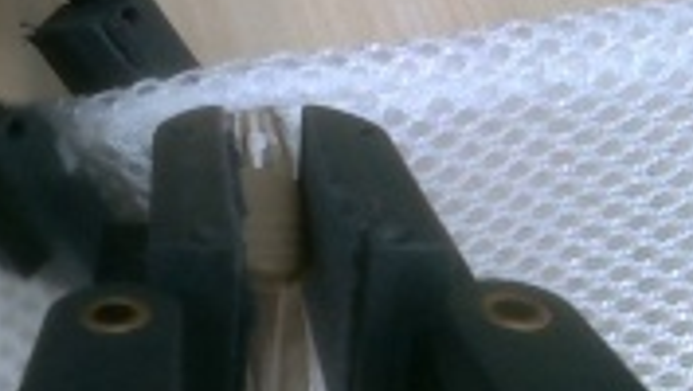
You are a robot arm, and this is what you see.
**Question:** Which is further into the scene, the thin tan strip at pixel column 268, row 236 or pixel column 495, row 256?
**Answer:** pixel column 495, row 256

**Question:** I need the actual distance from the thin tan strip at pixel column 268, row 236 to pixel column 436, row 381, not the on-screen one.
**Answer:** approx. 3.0 cm

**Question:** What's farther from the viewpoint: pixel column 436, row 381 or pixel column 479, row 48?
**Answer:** pixel column 479, row 48

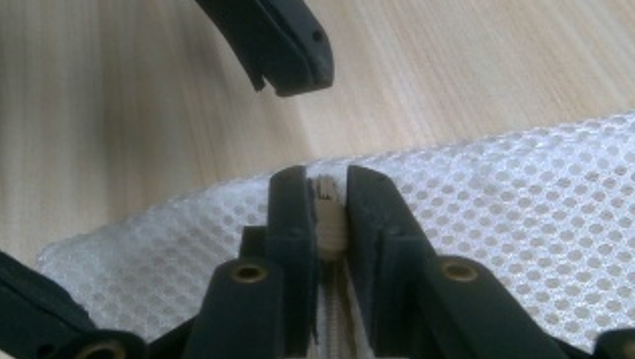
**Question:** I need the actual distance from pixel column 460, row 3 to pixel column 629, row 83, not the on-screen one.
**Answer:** approx. 5.2 cm

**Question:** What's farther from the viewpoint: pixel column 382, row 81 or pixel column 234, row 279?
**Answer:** pixel column 382, row 81

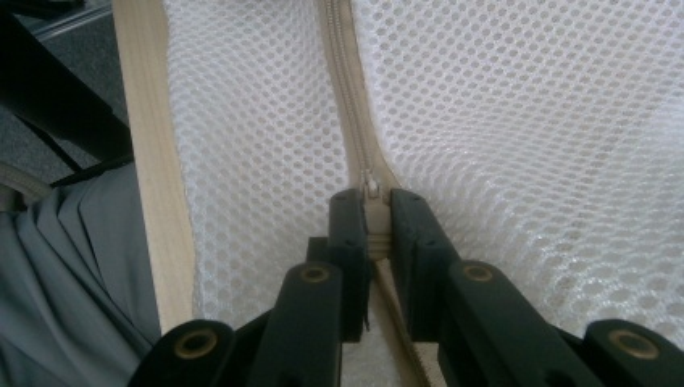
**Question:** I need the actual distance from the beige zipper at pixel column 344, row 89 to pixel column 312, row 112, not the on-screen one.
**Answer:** approx. 1.3 cm

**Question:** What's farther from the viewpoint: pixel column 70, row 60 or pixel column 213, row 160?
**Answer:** pixel column 70, row 60

